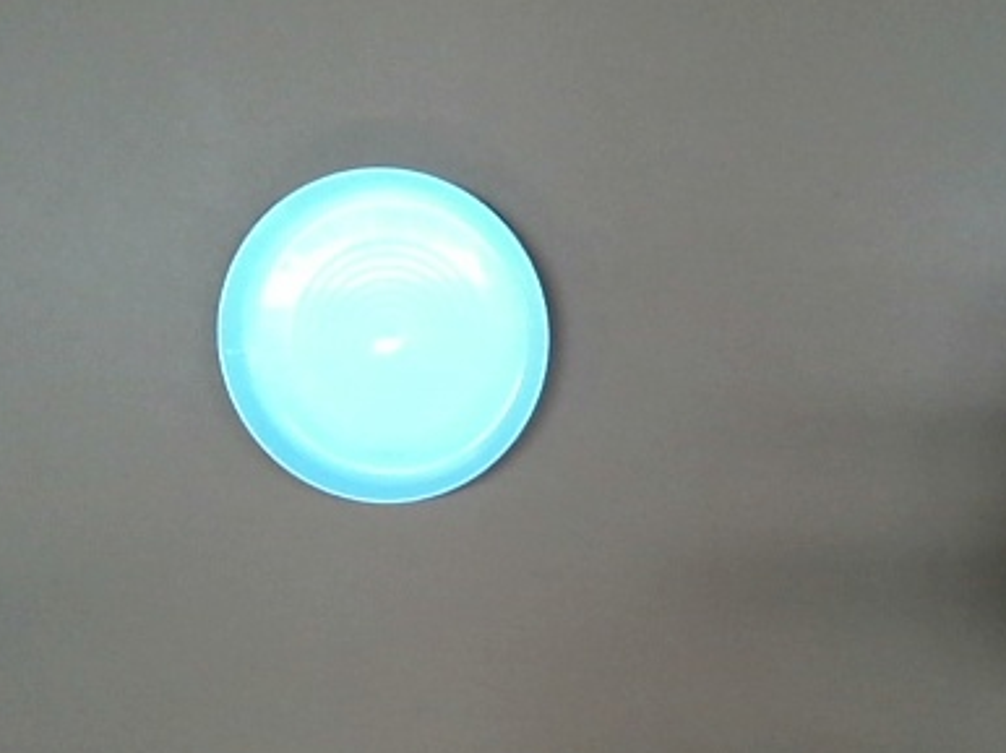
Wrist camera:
The light blue plate is roughly 188 millimeters across.
In camera coordinates, the light blue plate has a depth of 575 millimeters.
